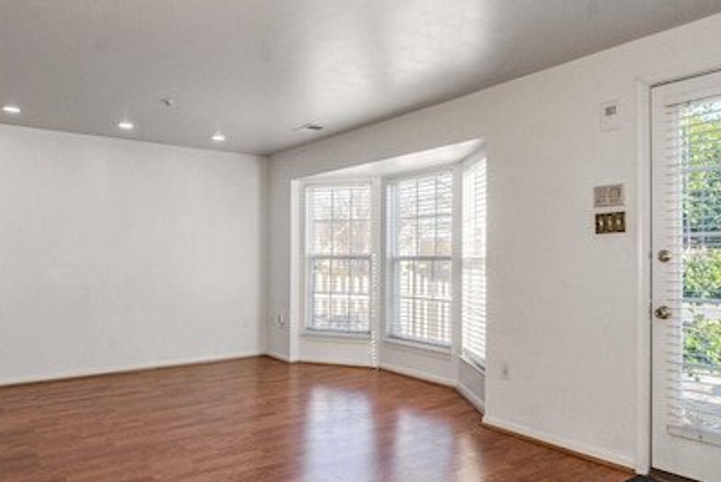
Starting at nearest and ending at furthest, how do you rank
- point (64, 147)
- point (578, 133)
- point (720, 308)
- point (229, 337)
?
1. point (720, 308)
2. point (578, 133)
3. point (64, 147)
4. point (229, 337)

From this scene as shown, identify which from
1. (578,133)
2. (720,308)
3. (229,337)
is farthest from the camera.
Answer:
(229,337)

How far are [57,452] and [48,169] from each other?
120 inches

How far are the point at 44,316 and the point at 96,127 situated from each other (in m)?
1.94

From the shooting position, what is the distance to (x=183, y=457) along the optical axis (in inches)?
127

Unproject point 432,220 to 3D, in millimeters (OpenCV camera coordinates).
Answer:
(704, -205, 5577)

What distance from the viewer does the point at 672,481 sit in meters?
3.12

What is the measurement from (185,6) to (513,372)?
3143 mm

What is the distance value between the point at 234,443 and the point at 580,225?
2.66 m

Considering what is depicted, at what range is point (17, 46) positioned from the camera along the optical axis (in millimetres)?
3065

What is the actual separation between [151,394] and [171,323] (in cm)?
132

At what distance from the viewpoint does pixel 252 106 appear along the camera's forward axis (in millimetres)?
4463

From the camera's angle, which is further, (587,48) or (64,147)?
(64,147)

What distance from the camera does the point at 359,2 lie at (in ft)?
8.84

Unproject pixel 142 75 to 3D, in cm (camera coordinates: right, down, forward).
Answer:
(-153, -115, 363)

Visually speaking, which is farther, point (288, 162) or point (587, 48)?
point (288, 162)

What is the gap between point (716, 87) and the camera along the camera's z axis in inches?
120

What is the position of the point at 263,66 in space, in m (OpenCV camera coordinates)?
(-0.65, -1.15, 3.53)

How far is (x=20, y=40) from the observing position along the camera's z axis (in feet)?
9.81

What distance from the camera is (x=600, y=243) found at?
345 cm

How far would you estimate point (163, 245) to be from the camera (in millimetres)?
5861

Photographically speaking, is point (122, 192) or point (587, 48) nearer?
point (587, 48)

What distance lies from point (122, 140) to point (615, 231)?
15.6 feet
